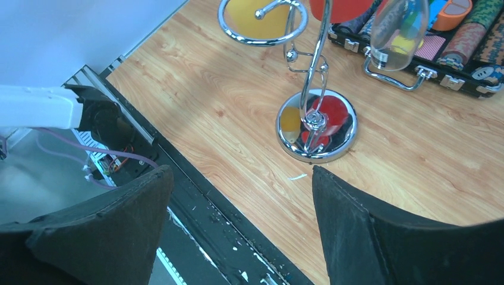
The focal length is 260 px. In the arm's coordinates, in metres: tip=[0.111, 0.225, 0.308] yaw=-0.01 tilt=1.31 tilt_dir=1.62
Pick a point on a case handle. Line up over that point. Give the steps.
Case handle: pixel (425, 73)
Where the gripper would land: (288, 226)
Error right in the picture ≈ 0.250 m
Error up in the picture ≈ 0.237 m
Picture right, in the arm's axes = (cos(yaw), sin(yaw)) = (cos(-0.01), sin(-0.01)) = (1.000, -0.010)
Picture up, in the arm's axes = (-sin(yaw), cos(yaw)) = (0.010, 1.000)
Move = error right * picture right + error up * picture up = 0.250 * (1.000, -0.010) + 0.237 * (0.010, 1.000) = (0.252, 0.234) m
New position = tip + move = (0.111, 0.225) + (0.252, 0.234) = (0.363, 0.459) m
Distance to move = sqrt(0.252^2 + 0.234^2) = 0.344 m
Lined up before the move (within 0.02 m)? 0.344 >= 0.02, so no
